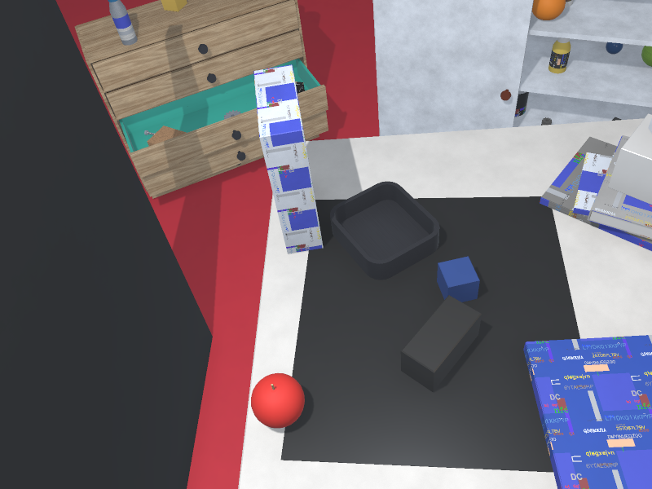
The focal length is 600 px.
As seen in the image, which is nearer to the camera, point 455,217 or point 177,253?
point 455,217

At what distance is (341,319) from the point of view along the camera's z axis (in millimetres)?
813

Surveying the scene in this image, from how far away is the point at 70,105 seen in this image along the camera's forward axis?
917 mm

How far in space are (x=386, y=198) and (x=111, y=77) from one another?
1.079 metres

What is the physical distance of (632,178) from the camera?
822 millimetres

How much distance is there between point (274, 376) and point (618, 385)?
1.305 feet

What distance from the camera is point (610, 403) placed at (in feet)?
2.227

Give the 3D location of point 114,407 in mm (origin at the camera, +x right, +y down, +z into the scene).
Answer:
(-356, 274, 1012)

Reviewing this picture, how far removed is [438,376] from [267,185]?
4.360 feet

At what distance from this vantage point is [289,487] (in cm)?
67.5

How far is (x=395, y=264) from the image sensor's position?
0.835 meters

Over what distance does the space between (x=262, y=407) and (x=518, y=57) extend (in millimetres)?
1201

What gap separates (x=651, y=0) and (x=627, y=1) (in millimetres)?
57

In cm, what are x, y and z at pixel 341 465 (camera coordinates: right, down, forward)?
(1.7, 25.2, 68.5)

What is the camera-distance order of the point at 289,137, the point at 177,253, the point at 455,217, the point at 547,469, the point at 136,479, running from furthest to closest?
the point at 177,253 → the point at 136,479 → the point at 455,217 → the point at 289,137 → the point at 547,469

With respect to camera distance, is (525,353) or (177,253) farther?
(177,253)

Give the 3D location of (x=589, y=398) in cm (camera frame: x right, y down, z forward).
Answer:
(30.1, 17.6, 68.5)

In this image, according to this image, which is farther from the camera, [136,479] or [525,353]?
[136,479]

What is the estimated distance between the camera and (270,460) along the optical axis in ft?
2.289

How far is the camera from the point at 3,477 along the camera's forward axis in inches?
28.22

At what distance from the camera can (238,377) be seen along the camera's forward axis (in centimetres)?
150.8

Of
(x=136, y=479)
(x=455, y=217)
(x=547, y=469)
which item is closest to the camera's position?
(x=547, y=469)

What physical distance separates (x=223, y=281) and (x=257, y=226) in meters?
0.219
